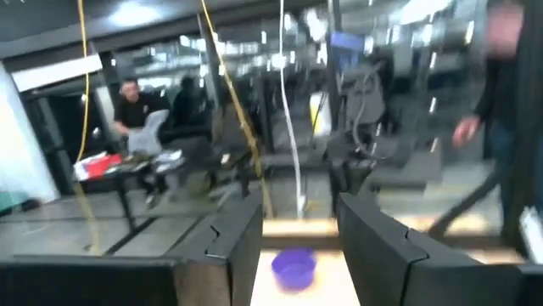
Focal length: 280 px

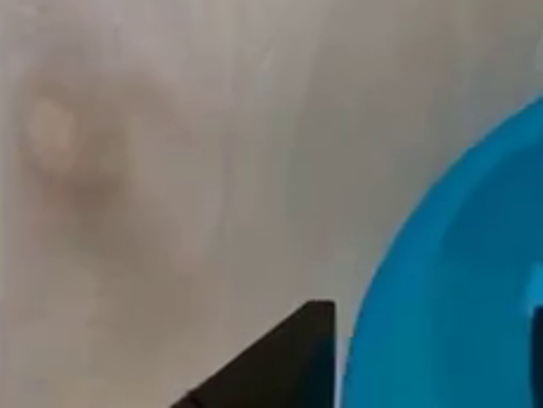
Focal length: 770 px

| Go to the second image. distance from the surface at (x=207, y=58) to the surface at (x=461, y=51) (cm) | 5 |
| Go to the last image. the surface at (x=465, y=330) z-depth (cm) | 16 |
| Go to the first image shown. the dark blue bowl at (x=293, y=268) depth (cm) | 74 |
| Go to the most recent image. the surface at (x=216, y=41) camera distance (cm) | 15 |
